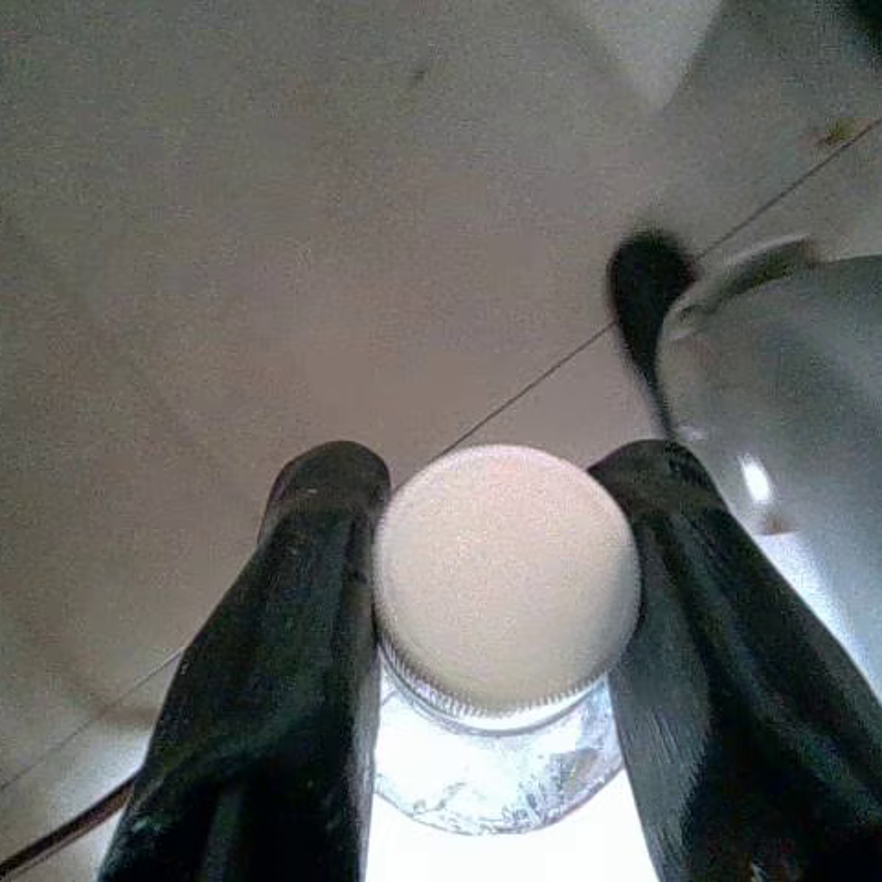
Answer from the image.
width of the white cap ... 2.6 cm
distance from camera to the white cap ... 7.6 cm
